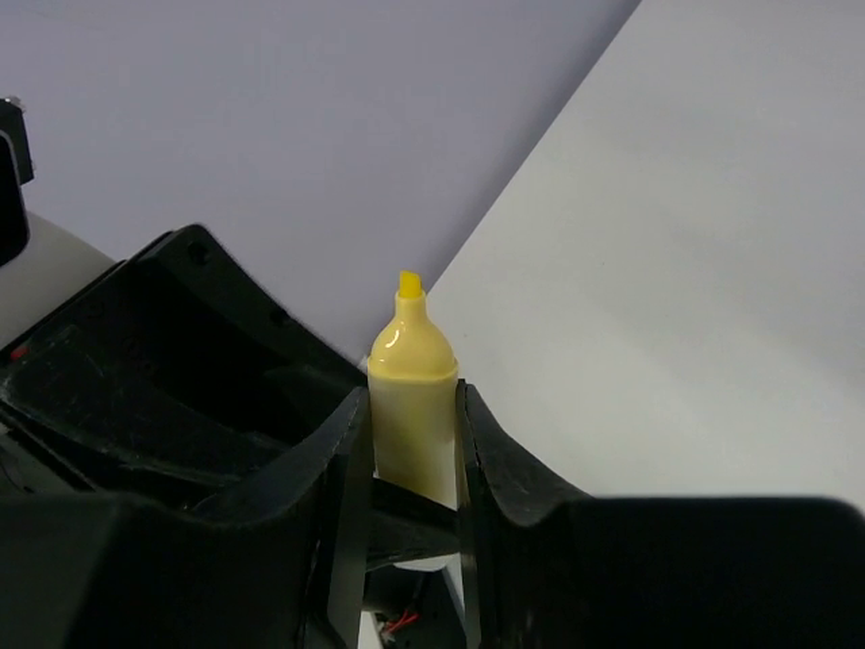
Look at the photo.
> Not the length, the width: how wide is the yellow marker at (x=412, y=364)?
about 0.9 inches
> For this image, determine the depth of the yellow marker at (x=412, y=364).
about 5.3 inches
